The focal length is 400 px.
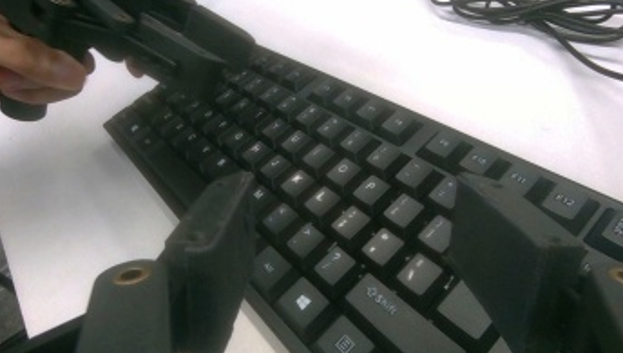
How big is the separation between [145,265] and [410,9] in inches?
12.41

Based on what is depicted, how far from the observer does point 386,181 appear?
0.188 meters

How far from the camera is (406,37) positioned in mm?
297

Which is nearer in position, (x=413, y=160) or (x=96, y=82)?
(x=413, y=160)

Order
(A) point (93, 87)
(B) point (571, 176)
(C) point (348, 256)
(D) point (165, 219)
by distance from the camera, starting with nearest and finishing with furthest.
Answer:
(C) point (348, 256) < (B) point (571, 176) < (D) point (165, 219) < (A) point (93, 87)

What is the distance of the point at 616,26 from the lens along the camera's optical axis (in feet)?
0.787

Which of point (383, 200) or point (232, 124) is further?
point (232, 124)

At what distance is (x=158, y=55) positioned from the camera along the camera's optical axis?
18.1 centimetres

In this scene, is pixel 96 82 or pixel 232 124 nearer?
pixel 232 124

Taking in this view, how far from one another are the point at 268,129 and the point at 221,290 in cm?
16.5

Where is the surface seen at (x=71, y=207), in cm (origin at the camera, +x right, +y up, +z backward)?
(-16.1, -2.1, -26.6)

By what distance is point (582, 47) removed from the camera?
0.239 m

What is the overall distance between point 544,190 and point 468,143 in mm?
40

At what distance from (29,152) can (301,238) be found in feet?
0.904

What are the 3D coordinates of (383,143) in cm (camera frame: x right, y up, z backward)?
(3.6, 1.6, -19.8)

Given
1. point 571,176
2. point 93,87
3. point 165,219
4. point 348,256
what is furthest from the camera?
point 93,87

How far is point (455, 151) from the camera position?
183 millimetres

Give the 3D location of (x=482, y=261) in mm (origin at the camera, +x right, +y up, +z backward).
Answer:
(37, -18, -83)

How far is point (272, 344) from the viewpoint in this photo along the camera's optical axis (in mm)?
169

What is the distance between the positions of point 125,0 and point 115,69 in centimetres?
18.5

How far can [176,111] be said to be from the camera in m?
0.277

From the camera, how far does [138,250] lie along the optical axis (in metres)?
0.225

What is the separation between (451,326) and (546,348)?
7.1 centimetres
